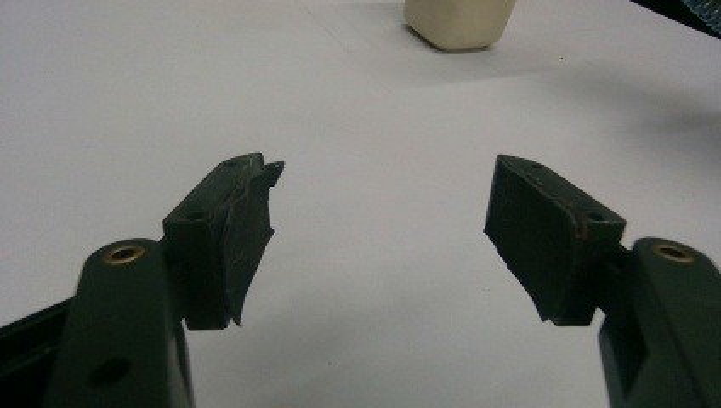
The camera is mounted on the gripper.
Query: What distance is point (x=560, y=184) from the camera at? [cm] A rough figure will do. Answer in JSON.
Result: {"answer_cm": 9}
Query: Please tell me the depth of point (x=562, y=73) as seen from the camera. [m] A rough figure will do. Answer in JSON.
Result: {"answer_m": 0.35}
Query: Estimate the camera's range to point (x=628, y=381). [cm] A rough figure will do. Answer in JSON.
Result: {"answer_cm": 7}
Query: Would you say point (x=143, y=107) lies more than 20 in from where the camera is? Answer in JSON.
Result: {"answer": false}
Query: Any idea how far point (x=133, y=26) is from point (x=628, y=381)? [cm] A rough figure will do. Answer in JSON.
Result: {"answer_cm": 37}
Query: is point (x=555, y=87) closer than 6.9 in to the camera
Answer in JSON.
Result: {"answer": false}
